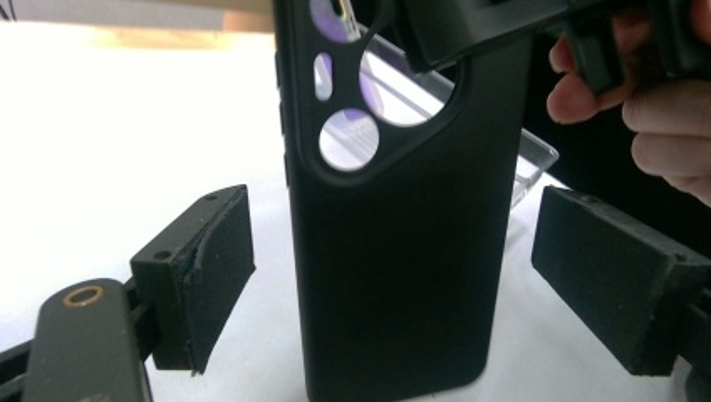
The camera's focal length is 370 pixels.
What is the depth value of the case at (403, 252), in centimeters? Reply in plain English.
From the lens, the case at (403, 252) is about 12.0cm away.
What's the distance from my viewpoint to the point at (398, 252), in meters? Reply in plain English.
The range from the camera to the point at (398, 252) is 0.119m.
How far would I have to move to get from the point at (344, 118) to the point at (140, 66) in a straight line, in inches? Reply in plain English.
The real-world distance between the point at (344, 118) and the point at (140, 66) is approximately 7.7in.
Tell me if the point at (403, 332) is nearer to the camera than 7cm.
no
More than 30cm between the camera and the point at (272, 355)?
no
